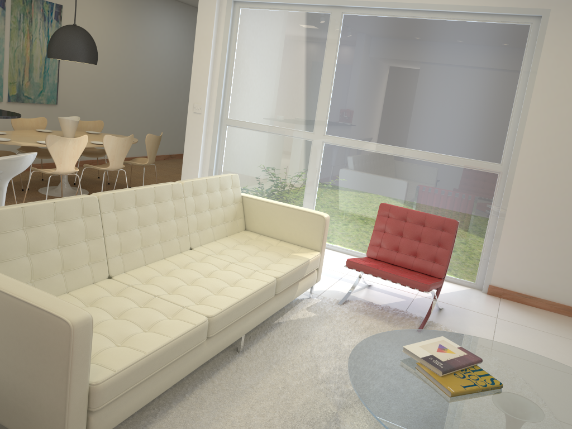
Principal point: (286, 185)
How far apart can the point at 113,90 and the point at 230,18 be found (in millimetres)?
3790

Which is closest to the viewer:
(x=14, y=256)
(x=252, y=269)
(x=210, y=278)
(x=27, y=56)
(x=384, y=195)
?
(x=14, y=256)

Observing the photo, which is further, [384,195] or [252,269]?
[384,195]

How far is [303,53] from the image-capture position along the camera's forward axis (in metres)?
5.55

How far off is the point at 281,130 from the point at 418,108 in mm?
1582

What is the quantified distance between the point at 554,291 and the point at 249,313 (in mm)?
3137

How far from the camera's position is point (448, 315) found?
4.21m

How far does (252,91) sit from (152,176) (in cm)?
334

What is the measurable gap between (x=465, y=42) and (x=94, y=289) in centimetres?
399

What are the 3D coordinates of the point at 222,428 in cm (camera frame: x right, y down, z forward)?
(-31, 119, 242)

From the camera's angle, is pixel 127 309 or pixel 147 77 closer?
pixel 127 309

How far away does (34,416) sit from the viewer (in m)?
1.93

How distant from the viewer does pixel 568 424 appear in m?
2.16

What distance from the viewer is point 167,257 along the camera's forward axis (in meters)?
3.38

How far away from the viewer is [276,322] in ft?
11.9

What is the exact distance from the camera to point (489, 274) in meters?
4.85

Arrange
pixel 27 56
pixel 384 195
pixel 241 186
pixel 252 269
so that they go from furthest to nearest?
pixel 27 56 > pixel 241 186 > pixel 384 195 > pixel 252 269

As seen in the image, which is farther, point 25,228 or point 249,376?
point 249,376

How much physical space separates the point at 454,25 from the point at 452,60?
1.07ft

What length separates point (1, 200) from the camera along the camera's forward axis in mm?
3460

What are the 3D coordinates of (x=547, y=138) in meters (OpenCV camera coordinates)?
(2.39, -0.42, 4.51)

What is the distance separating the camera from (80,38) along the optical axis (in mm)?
6080

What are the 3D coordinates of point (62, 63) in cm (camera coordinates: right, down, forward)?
(-349, -190, 773)
